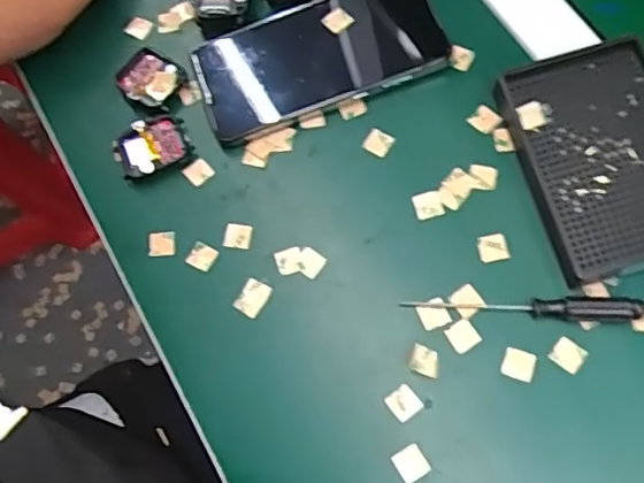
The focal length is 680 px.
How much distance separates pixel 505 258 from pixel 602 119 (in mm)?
102

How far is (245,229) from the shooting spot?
0.428 metres

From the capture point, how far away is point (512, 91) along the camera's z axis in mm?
421

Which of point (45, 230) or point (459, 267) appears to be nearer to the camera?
point (459, 267)

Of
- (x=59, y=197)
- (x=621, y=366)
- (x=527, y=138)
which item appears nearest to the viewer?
(x=621, y=366)

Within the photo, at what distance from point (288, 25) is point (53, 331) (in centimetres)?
89.7

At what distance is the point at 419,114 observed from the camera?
0.441 metres

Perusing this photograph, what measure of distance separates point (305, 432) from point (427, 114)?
0.213m

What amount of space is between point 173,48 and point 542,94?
24.8cm

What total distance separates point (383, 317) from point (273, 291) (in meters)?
0.069

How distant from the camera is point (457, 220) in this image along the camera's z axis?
41.5 cm

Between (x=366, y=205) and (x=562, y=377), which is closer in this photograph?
(x=562, y=377)

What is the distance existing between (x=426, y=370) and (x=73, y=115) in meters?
0.293

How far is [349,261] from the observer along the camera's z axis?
1.365 ft

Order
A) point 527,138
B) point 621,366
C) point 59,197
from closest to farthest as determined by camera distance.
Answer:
point 621,366
point 527,138
point 59,197

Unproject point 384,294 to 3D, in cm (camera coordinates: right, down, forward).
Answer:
(3.7, 3.2, 40.4)

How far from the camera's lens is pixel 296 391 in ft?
1.291

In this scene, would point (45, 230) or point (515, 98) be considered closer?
point (515, 98)

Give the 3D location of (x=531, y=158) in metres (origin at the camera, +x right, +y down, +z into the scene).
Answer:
(0.127, -0.050, 0.412)

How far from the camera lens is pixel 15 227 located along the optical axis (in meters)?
1.118

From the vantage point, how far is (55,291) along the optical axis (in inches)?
47.56

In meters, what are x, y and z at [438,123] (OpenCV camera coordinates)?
(0.075, -0.075, 0.436)

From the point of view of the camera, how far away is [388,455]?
0.375 m
